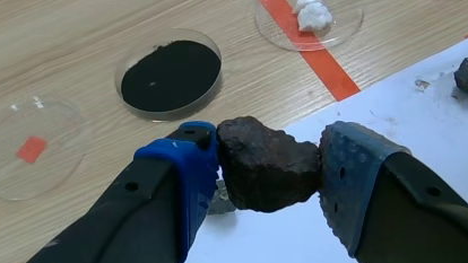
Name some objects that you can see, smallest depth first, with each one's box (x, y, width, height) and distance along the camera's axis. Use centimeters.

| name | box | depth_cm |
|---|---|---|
| blue plastic object | [320, 121, 89, 136] | 12.6 |
| small dark gray rock | [208, 179, 28, 37] | 28.6 |
| white cotton piece | [297, 1, 36, 31] | 36.3 |
| clear petri dish | [115, 28, 108, 93] | 36.7 |
| black powder | [121, 41, 101, 71] | 36.7 |

